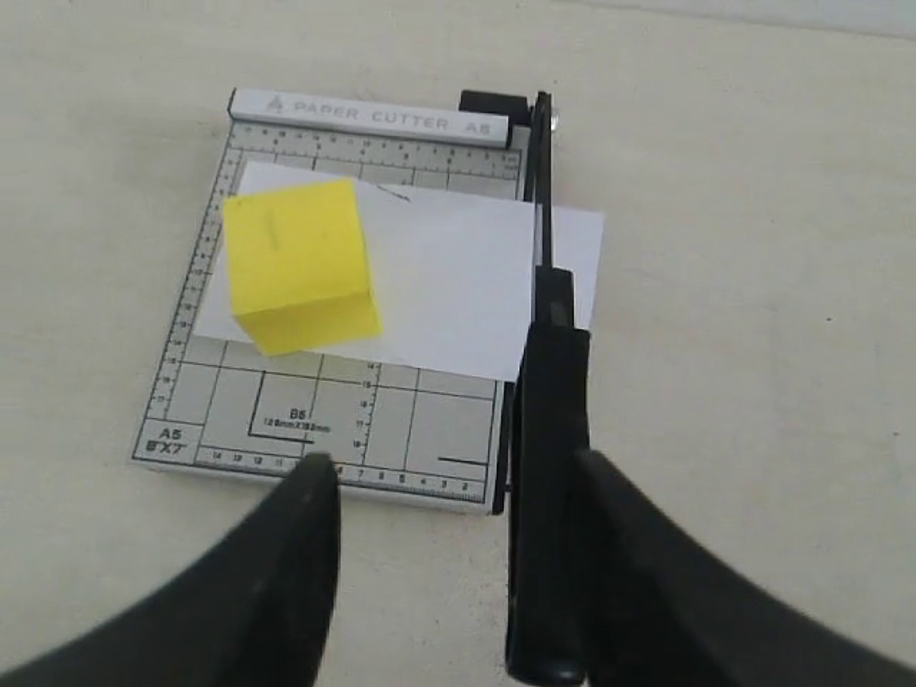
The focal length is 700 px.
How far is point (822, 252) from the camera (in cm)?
41.7
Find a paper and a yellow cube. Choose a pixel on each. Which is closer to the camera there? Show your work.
Paper: pixel (450, 254), depth ≈ 37.9 cm
Yellow cube: pixel (296, 264), depth ≈ 31.3 cm
Comparison: 31.3 < 37.9
Closer to the camera: yellow cube
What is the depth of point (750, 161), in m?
0.442
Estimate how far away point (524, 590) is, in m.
0.170
